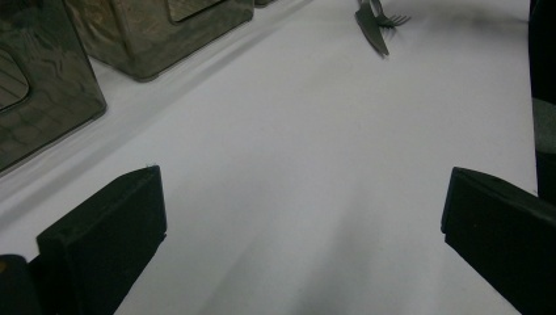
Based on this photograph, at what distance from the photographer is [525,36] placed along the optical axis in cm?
33.2

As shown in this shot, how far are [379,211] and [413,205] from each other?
0.02m

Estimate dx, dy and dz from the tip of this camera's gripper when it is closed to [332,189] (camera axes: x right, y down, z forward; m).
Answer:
(0.022, 0.011, 0.051)

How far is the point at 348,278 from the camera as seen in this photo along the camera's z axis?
0.432 ft

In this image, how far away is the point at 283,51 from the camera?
259 millimetres

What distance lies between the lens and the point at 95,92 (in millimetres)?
174

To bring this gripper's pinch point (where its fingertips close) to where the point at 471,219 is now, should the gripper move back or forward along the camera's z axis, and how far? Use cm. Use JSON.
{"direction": "back", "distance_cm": 3.8}

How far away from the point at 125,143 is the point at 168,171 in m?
0.04

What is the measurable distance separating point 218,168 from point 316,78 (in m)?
0.12

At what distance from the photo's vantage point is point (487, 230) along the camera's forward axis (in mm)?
72

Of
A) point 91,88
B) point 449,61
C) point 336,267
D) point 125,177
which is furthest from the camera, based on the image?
point 449,61

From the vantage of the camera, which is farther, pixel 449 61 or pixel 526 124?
pixel 449 61

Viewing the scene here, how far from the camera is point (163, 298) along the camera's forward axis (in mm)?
119

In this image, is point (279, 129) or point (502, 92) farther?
point (502, 92)

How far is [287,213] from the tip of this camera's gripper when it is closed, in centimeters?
4.4

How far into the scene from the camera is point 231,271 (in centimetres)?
12.9

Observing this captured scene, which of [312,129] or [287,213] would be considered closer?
[287,213]

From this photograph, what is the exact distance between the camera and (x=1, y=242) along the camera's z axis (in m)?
0.13

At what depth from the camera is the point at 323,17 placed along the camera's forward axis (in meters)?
0.32

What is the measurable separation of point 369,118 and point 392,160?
0.04 meters

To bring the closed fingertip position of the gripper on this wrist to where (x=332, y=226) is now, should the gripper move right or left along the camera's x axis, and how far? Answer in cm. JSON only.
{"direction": "right", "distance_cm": 1.9}

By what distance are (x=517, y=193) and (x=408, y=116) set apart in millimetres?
157

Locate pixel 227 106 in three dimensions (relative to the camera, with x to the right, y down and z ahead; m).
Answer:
(-0.036, -0.036, 0.203)

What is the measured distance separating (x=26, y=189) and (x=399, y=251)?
193 millimetres

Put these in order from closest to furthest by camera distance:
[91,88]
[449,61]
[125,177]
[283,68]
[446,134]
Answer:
[125,177], [91,88], [446,134], [283,68], [449,61]

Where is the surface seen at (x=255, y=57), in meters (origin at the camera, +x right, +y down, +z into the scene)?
(-0.020, -0.088, 0.249)

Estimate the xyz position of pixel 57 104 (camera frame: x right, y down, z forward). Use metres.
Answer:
(-0.123, -0.030, 0.156)
